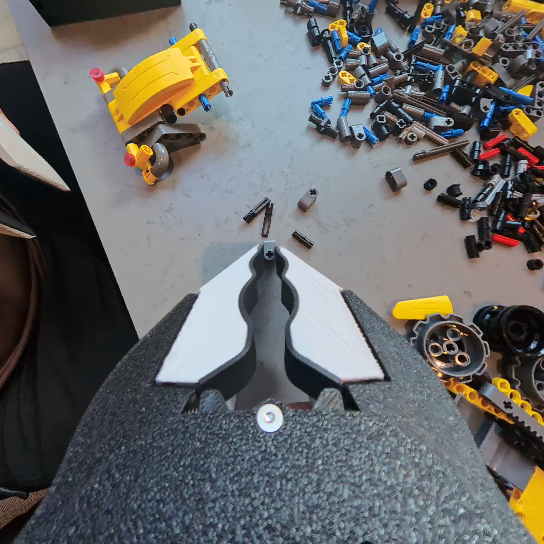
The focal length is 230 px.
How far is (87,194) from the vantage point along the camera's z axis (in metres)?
0.160

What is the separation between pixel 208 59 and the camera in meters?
0.144

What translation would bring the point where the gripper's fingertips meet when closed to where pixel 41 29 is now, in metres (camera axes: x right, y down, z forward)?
(-0.180, -0.176, 0.026)

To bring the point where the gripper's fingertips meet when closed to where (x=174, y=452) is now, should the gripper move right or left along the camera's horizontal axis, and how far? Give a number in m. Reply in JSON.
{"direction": "left", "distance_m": 0.019}

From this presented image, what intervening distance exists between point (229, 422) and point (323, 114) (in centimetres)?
19.6

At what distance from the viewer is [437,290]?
155 millimetres

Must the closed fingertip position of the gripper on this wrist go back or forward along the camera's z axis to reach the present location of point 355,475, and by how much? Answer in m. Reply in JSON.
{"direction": "back", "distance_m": 0.109}

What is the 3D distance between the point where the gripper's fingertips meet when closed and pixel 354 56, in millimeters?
168

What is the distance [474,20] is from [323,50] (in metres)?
0.122

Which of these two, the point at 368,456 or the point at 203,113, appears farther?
the point at 203,113

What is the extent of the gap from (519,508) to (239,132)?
0.283 meters

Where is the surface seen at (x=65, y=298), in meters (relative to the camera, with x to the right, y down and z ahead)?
(-0.224, 0.029, 0.248)

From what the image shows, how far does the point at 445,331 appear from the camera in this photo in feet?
0.451

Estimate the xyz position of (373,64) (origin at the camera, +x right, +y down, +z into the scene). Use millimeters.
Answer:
(78, -158, 174)

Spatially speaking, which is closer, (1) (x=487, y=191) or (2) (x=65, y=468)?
(2) (x=65, y=468)

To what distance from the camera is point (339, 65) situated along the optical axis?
17.9cm

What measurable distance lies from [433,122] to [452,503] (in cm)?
21.4

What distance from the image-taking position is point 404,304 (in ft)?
0.480

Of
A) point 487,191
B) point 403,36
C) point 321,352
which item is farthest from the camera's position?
point 403,36

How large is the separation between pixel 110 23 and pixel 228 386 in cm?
28.3

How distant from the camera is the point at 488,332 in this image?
142 mm

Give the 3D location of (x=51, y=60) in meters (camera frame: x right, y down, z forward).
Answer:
(-0.169, -0.162, 0.175)

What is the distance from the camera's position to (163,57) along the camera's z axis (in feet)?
0.460

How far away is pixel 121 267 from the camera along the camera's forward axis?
0.501 feet

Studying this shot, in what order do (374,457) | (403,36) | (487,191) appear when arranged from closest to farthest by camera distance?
(374,457), (487,191), (403,36)

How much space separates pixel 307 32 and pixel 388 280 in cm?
20.8
